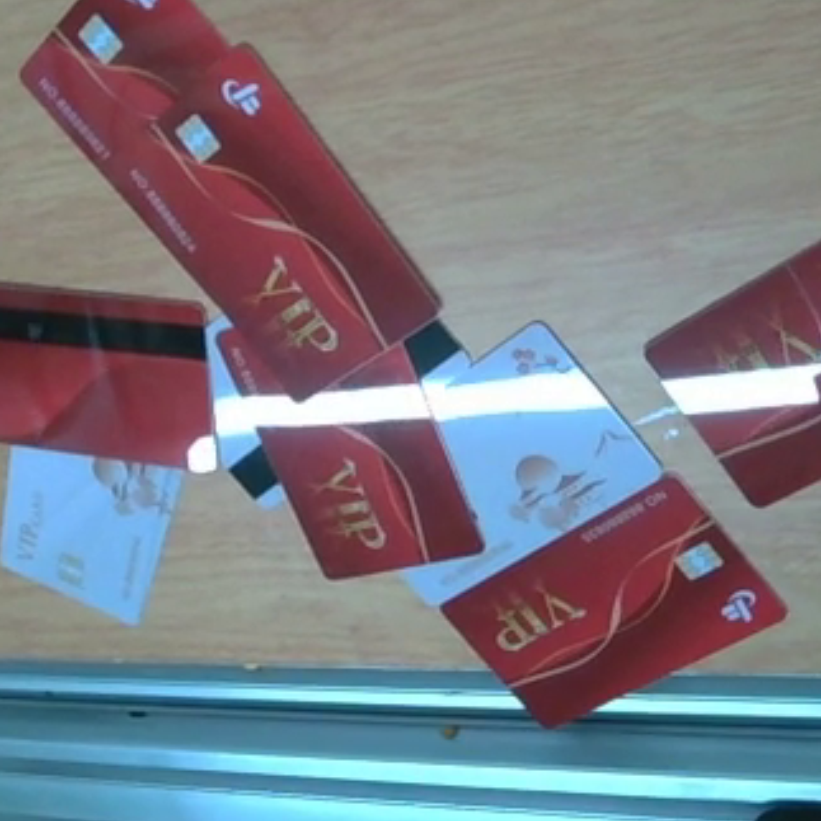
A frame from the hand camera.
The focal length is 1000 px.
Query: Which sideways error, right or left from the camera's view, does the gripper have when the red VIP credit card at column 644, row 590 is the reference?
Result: left
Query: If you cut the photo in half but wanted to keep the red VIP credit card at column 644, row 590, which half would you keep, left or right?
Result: right
